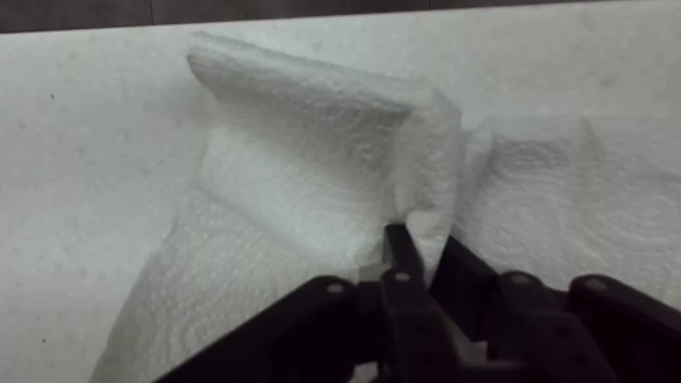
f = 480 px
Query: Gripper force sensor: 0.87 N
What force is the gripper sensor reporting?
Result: 0.87 N
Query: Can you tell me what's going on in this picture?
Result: A black gripper is pinching a white, textured paper towel that lies partly folded on a pale speckled surface.
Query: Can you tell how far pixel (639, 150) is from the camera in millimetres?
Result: Approximately 150 millimetres.
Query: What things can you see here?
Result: Paper towel, black gripper, pale speckled surface
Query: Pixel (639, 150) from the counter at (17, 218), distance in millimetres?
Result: Approximately 234 millimetres.
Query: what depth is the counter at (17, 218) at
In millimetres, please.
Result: Approximately 198 millimetres.
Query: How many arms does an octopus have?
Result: An octopus has eight arms.
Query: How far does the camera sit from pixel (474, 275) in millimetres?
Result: Approximately 129 millimetres.
